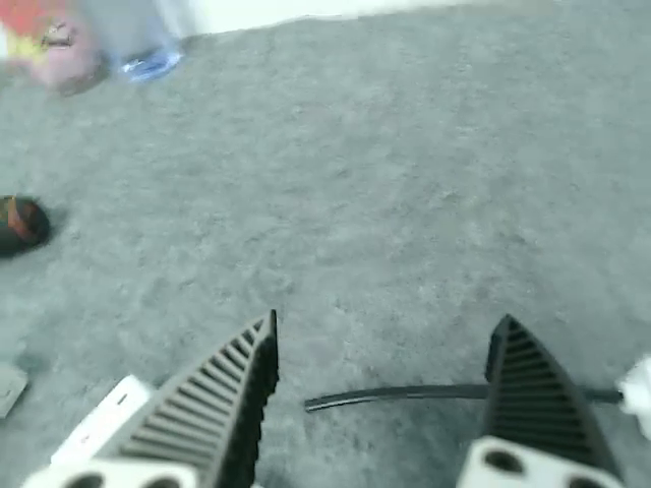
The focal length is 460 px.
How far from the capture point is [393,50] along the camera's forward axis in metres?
0.379

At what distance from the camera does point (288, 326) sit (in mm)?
239

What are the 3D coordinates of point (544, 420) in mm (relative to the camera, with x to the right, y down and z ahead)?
(40, 32, 84)

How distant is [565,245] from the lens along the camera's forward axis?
0.799 feet

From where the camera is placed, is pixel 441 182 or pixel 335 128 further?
pixel 335 128

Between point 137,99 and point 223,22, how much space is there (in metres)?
0.114

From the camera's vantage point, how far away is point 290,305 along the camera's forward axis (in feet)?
0.811

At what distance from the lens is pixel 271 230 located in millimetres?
281

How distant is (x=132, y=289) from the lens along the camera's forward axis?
0.890 ft

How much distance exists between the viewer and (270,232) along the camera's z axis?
28.0 cm

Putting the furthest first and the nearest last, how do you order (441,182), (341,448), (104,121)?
1. (104,121)
2. (441,182)
3. (341,448)

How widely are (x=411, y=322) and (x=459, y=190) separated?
3.71 inches

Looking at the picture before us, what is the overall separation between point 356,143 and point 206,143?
0.371 feet

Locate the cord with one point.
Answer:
(407, 392)

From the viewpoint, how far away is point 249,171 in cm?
31.7

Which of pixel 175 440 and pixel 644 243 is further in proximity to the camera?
pixel 644 243

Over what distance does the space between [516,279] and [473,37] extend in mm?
232

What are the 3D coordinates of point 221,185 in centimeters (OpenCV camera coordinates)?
(-7.0, -4.1, 31.4)
